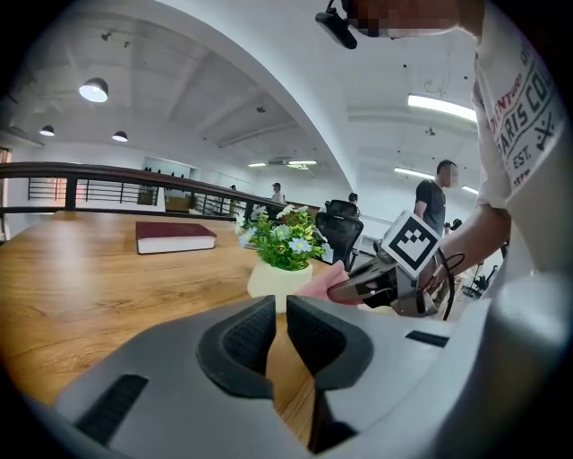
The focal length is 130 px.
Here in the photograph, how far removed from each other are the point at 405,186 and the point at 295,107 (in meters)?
4.80

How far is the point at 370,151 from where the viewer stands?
3.34 metres

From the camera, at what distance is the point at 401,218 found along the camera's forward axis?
0.15 m

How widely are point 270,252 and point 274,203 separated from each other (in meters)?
1.21

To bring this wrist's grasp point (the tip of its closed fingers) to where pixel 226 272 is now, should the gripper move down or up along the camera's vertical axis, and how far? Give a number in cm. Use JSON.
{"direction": "down", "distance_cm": 4.4}

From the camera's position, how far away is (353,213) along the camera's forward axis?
1.29 meters

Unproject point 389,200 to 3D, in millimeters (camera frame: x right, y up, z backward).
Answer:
(3766, 1070, -4016)

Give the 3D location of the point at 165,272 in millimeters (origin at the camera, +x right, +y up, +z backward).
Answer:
(-239, -84, -215)

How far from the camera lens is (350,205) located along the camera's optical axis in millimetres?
1282

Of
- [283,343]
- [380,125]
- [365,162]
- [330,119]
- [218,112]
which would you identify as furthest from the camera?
[365,162]

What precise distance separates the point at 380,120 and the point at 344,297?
11.861 feet

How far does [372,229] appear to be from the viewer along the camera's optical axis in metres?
4.46

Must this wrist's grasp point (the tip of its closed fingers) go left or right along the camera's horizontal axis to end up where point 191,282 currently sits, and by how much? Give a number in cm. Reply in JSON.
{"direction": "left", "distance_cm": 18.3}

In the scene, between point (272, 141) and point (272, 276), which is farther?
point (272, 141)

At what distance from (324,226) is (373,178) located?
14.432ft

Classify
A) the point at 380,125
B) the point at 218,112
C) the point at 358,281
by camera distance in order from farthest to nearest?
the point at 218,112
the point at 380,125
the point at 358,281

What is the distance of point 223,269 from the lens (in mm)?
303

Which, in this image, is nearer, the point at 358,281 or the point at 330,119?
the point at 358,281

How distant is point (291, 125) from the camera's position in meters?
3.08

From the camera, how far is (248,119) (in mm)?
3248

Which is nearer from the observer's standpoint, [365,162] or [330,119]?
[330,119]

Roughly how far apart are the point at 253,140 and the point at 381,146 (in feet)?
13.54

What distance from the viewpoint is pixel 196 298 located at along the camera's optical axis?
188 mm

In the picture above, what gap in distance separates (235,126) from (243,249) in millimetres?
4952

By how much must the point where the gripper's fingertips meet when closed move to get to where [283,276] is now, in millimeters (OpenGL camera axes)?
(-8, -19, -95)

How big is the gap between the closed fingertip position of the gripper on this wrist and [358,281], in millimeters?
133

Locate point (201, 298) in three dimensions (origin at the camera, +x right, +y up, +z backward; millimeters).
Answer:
(-134, -113, -190)
